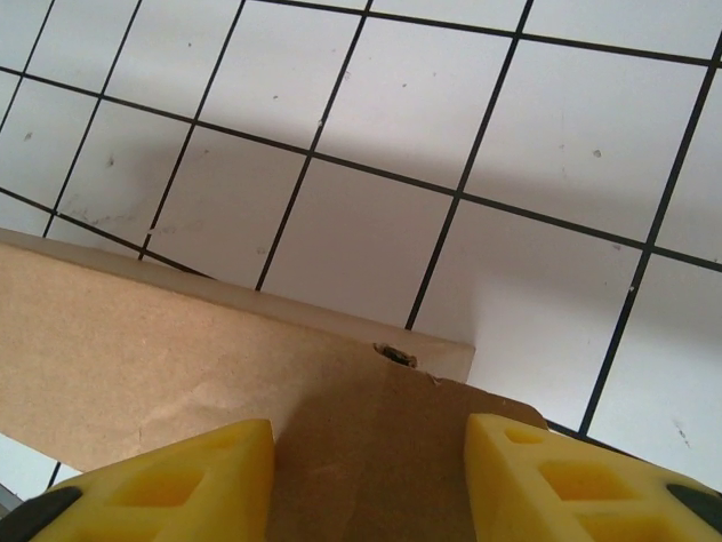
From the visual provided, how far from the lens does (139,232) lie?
12.80 inches

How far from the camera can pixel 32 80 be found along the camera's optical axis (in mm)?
388

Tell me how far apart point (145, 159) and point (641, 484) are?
1.167ft

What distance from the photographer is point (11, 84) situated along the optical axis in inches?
15.55

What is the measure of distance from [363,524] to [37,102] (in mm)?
449

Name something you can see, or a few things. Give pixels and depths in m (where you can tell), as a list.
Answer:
- paper box (131, 339)
- white tiled table (337, 213): 0.279 m

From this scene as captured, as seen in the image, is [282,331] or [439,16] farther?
[439,16]

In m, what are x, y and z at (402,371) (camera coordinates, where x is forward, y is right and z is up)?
(0.091, 0.008, -0.020)

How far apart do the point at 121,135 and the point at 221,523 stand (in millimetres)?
356

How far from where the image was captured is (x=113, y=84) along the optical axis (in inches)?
14.06

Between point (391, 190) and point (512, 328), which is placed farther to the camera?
point (391, 190)

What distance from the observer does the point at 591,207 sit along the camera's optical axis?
0.772 feet

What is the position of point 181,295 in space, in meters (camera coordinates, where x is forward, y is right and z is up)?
(0.116, -0.046, -0.006)

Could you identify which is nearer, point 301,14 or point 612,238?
point 612,238

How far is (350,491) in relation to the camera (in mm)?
88

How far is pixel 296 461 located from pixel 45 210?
0.369 metres

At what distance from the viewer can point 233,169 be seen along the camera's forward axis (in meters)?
0.308

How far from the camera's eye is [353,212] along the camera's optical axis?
276 millimetres
